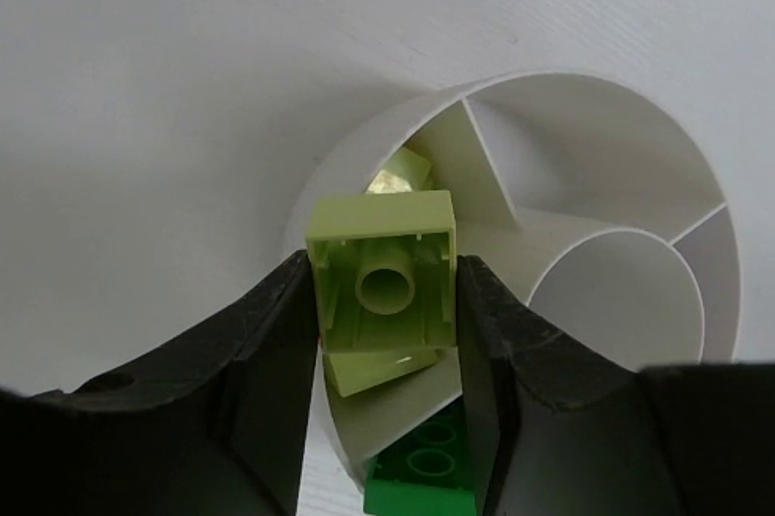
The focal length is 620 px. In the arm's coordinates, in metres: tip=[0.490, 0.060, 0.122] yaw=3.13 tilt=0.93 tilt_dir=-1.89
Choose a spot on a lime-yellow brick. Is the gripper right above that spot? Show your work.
Lime-yellow brick: pixel (381, 263)
Spot straight below the gripper: (385, 266)
Offset right in the picture ≈ -0.006 m
Offset up in the picture ≈ 0.003 m
Picture right, in the arm's axes = (cos(yaw), sin(yaw)) = (cos(3.13), sin(3.13)) = (-1.000, 0.012)
Picture up, in the arm's axes = (-sin(yaw), cos(yaw)) = (-0.012, -1.000)
Move = offset right × picture right + offset up × picture up = -0.006 × (-1.000, 0.012) + 0.003 × (-0.012, -1.000) = (0.006, -0.003) m
New position = tip + move = (0.490, 0.060) + (0.006, -0.003) = (0.496, 0.057) m
Length of the move = √(0.006² + (-0.003)²) = 0.007 m
Lined up (within 0.02 m)? 0.007 < 0.02, so yes
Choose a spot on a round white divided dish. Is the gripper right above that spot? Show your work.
Round white divided dish: pixel (618, 112)
Spot straight below the gripper: (385, 266)
Offset right in the picture ≈ 0.087 m
Offset up in the picture ≈ 0.043 m
Picture right, in the arm's axes = (cos(yaw), sin(yaw)) = (cos(3.13), sin(3.13)) = (-1.000, 0.012)
Picture up, in the arm's axes = (-sin(yaw), cos(yaw)) = (-0.012, -1.000)
Move = offset right × picture right + offset up × picture up = 0.087 × (-1.000, 0.012) + 0.043 × (-0.012, -1.000) = (-0.088, -0.042) m
New position = tip + move = (0.490, 0.060) + (-0.088, -0.042) = (0.402, 0.018) m
Length of the move = √((-0.088)² + (-0.042)²) = 0.098 m
Lined up (within 0.02 m)? 0.098 ≥ 0.02, so no
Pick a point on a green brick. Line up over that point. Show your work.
Green brick: pixel (429, 482)
Spot straight below the gripper: (385, 266)
Offset right in the picture ≈ 0.011 m
Offset up in the picture ≈ -0.055 m
Picture right, in the arm's axes = (cos(yaw), sin(yaw)) = (cos(3.13), sin(3.13)) = (-1.000, 0.012)
Picture up, in the arm's axes = (-sin(yaw), cos(yaw)) = (-0.012, -1.000)
Move = offset right × picture right + offset up × picture up = 0.011 × (-1.000, 0.012) + (-0.055) × (-0.012, -1.000) = (-0.010, 0.055) m
New position = tip + move = (0.490, 0.060) + (-0.010, 0.055) = (0.480, 0.115) m
Length of the move = √((-0.010)² + 0.055²) = 0.056 m
Already lined up (within 0.02 m)? 0.056 ≥ 0.02, so no
